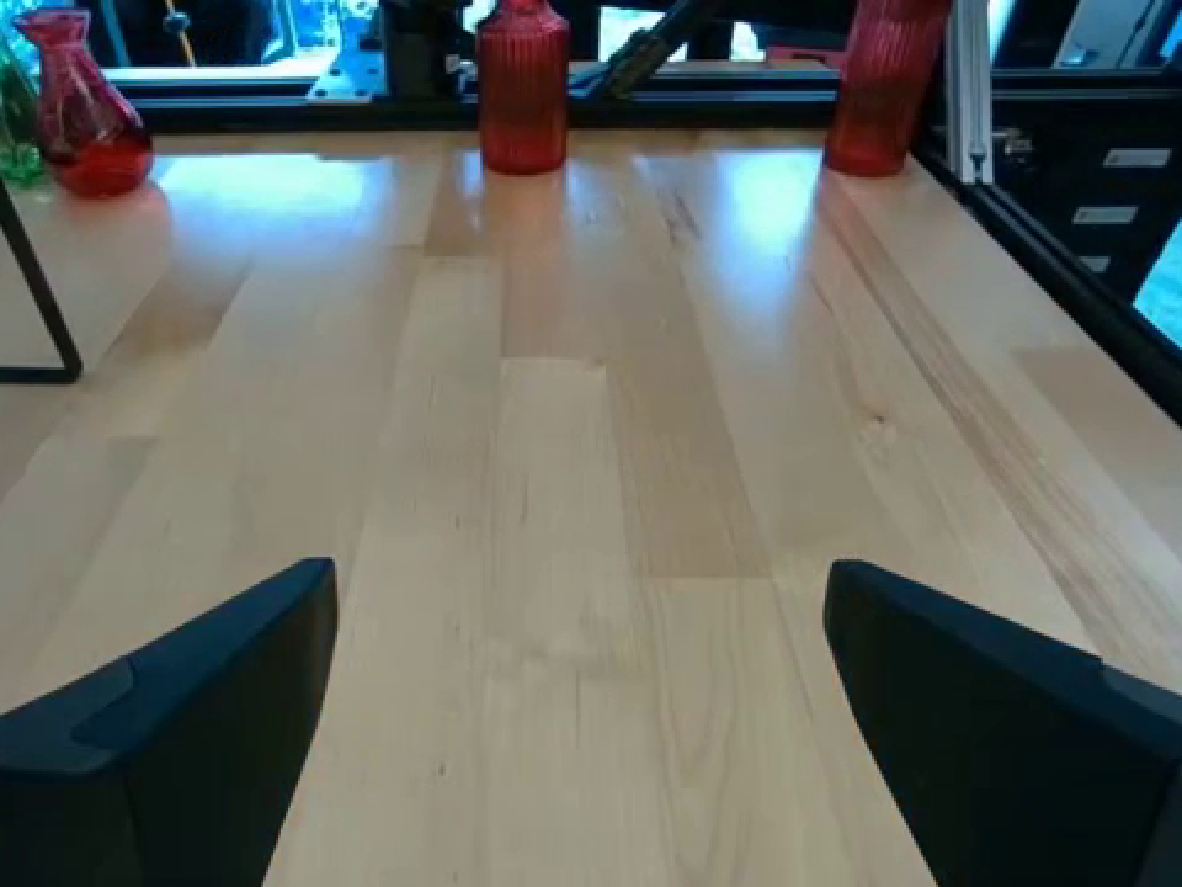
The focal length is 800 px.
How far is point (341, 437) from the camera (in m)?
0.324
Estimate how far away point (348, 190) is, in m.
0.513
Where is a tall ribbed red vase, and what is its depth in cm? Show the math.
Pixel: (877, 62)
Edge pixels: (840, 72), (922, 93)
Size in the image = sqrt((922 - 840)**2 + (93 - 72)**2) = 85 px
Actual size ~ 5.1 cm
Depth = focal length * actual size / size in the image = 800 * 5.1 / 85 = 48.0 cm
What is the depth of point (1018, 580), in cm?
26.3
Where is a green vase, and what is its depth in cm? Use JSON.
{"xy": [1, 94], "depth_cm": 51.2}
